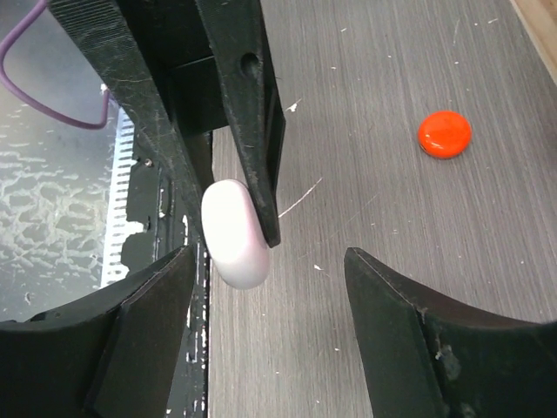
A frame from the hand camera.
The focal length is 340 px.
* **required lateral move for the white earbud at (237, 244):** left
